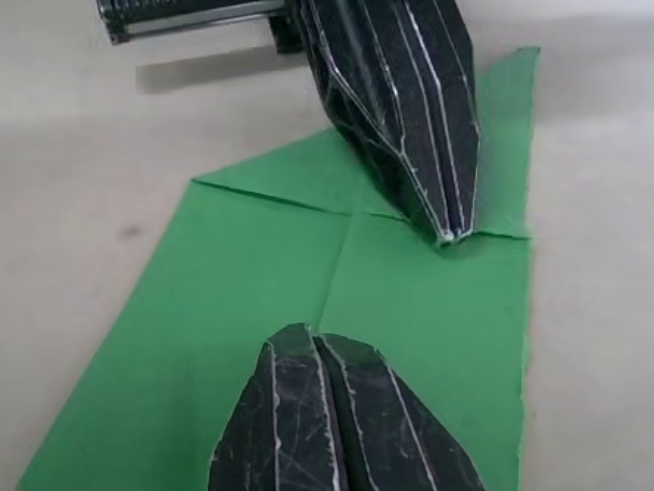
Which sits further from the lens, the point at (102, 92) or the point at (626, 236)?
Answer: The farther one is the point at (102, 92).
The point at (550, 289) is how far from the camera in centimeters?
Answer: About 11.0 cm.
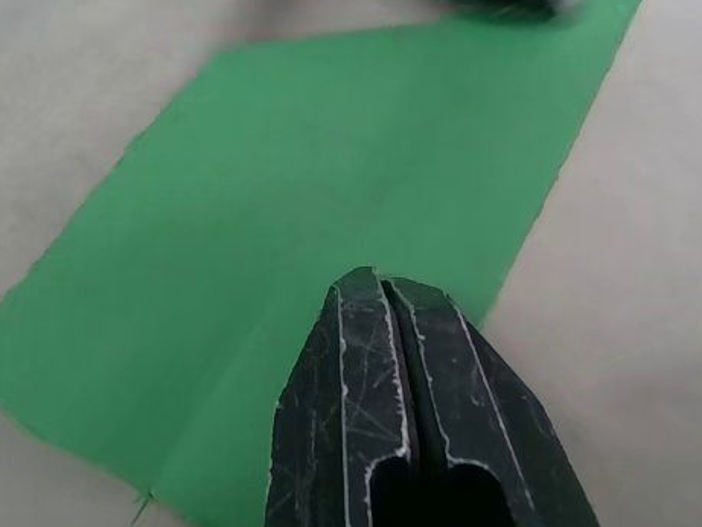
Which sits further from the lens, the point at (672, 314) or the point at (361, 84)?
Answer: The farther one is the point at (361, 84).
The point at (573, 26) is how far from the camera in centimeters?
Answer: About 12.0 cm.
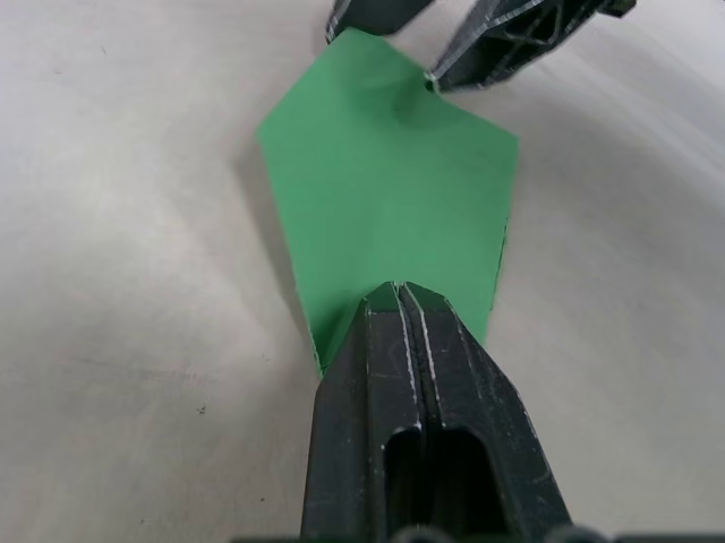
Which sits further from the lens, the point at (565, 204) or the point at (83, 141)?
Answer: The farther one is the point at (565, 204).
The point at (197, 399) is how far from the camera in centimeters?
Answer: About 8.1 cm.
